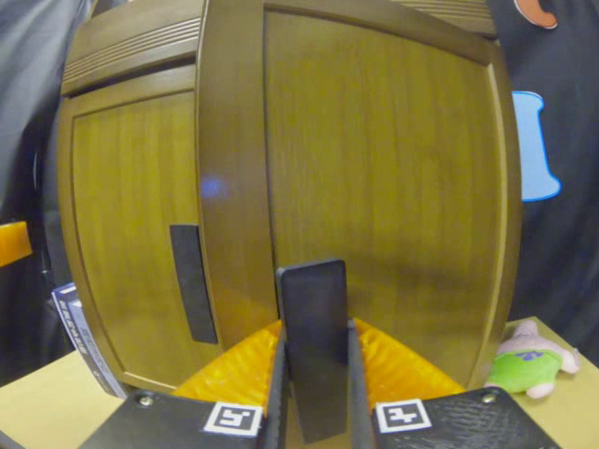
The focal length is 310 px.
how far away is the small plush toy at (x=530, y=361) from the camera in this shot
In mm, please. 371mm
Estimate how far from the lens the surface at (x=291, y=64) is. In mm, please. 140mm
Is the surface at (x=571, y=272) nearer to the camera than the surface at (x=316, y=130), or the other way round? The surface at (x=316, y=130)
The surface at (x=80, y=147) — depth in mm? 321mm
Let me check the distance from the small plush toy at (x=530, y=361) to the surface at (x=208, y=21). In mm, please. 653mm
